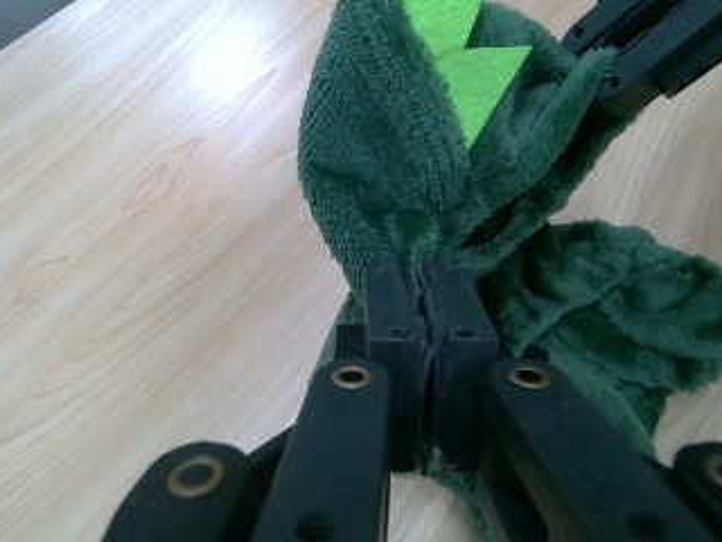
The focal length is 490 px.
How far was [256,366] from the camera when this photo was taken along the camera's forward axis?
222mm

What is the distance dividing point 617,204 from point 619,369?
9.9 cm

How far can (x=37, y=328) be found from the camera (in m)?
0.240

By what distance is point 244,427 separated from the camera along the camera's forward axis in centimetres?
21.0

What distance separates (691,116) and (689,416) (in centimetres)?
17.3

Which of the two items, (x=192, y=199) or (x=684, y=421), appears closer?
(x=684, y=421)

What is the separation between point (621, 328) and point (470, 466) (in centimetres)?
14.0

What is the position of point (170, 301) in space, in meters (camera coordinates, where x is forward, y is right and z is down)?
(0.242, -0.094, 0.015)

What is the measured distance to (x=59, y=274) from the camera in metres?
0.254

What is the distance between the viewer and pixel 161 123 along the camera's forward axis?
30.2cm

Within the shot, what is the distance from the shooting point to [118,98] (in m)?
0.316

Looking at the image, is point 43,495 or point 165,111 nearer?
point 43,495

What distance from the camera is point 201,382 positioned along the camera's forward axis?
0.221 metres

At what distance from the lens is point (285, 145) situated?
0.937ft

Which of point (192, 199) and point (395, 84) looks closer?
point (395, 84)

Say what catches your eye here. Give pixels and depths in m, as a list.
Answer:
- plush (384, 165): 0.101 m

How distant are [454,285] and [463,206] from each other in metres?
0.025

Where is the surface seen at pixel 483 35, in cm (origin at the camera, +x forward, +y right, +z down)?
(11.5, 2.9, -5.6)
